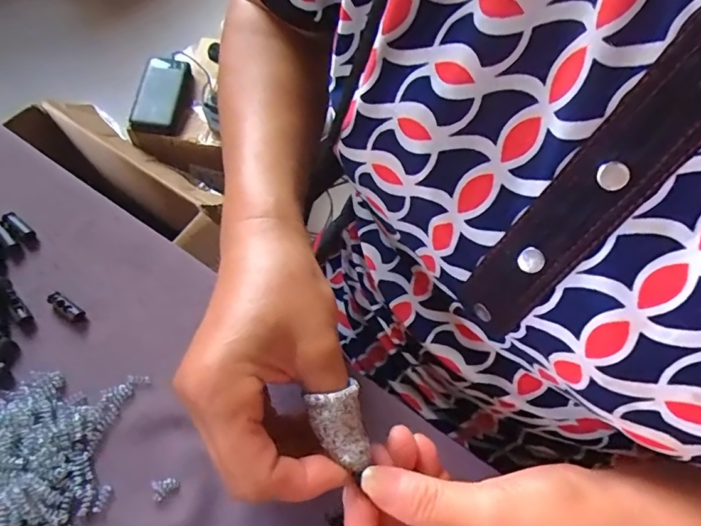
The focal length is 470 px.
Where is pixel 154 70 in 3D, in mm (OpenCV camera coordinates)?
(-348, -341, 841)

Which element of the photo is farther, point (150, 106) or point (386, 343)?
point (150, 106)

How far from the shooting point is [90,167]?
2.702 ft

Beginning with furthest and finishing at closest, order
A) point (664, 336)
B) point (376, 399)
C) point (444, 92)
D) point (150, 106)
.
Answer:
point (150, 106), point (376, 399), point (444, 92), point (664, 336)

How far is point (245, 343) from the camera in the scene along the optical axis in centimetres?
19.4

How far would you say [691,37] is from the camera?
0.14 m

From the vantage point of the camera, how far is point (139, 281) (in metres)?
0.32

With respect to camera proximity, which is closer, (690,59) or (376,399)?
(690,59)

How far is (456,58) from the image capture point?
0.19 metres

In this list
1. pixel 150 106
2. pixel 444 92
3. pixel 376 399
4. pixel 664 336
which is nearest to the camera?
pixel 664 336

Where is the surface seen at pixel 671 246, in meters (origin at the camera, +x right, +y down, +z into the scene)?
(0.113, -0.006, 0.167)

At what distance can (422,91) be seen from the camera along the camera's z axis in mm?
202

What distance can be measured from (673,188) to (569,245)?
0.126 feet

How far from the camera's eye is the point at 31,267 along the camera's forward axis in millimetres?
313

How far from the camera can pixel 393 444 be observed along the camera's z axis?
23.3 centimetres

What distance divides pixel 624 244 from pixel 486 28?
0.10 metres

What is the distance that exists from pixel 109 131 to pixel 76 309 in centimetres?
63.4

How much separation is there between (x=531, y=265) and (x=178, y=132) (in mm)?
759

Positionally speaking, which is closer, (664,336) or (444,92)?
(664,336)

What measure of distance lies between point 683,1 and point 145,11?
1.64 meters

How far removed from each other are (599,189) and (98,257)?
300 millimetres

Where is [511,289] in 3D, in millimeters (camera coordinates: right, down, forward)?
(69, 11, 204)

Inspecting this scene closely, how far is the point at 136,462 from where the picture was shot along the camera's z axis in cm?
26.1
